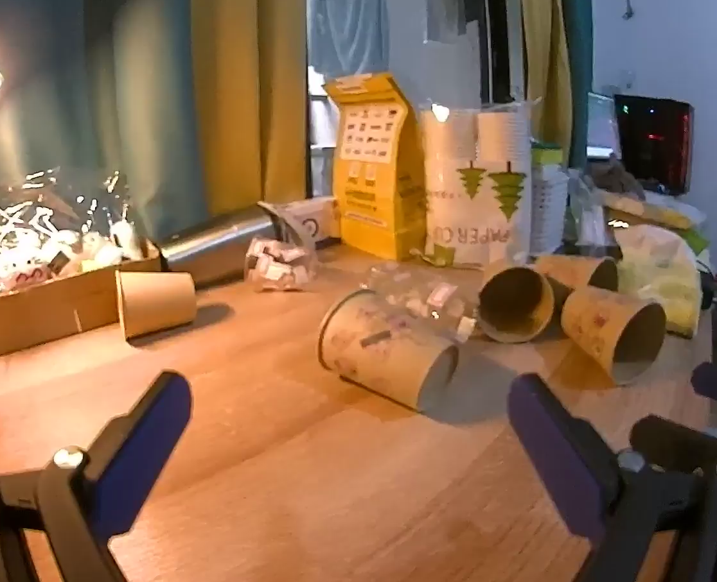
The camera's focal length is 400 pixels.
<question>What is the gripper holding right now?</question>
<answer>Nothing, it is empty.</answer>
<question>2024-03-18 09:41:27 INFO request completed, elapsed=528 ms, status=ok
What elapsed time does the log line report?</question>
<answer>528 ms</answer>
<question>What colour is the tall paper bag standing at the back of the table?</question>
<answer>The bag is yellow.</answer>
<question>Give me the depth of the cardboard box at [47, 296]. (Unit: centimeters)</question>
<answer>31.6 cm</answer>
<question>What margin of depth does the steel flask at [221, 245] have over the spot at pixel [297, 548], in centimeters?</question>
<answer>30.4 cm</answer>
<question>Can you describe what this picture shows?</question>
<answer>An open gripper faces a wooden table with several paper cups lying on their sides, along with a metal cylinder, clear plastic containers and packaging in front of curtains.</answer>
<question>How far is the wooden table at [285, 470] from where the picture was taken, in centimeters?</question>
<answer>22.0 cm</answer>
